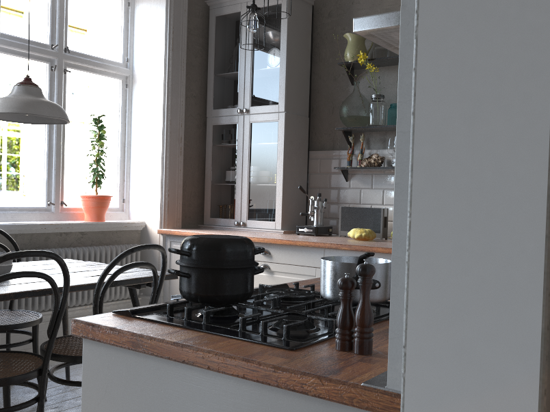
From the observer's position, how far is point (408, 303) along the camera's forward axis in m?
0.80

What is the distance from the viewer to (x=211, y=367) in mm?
1057

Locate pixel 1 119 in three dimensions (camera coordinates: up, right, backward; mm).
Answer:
(416, -1309, -2911)

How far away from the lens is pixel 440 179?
0.78m

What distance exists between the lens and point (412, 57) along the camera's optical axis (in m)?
0.85

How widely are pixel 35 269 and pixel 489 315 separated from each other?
2749 millimetres

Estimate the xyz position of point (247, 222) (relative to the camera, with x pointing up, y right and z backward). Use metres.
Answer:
(-0.13, -0.21, -4.82)

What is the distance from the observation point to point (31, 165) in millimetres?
8216

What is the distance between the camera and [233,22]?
4936 mm

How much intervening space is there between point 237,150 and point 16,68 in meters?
4.58

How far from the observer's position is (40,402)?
7.54ft

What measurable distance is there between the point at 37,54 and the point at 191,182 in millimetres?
1521

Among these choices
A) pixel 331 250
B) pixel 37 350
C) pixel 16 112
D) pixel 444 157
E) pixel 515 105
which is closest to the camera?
pixel 515 105

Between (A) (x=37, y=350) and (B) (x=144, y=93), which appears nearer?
(A) (x=37, y=350)

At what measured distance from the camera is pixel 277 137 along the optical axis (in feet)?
15.3

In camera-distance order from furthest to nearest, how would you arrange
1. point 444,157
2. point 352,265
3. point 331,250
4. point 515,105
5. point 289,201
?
point 289,201, point 331,250, point 352,265, point 444,157, point 515,105

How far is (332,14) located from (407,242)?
435 cm

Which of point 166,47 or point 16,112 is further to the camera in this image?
point 166,47

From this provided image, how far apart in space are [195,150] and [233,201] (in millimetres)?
561

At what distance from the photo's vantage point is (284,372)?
38.0 inches

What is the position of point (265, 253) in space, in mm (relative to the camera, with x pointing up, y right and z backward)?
(-326, -63, -4120)

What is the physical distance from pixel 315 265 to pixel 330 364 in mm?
2930
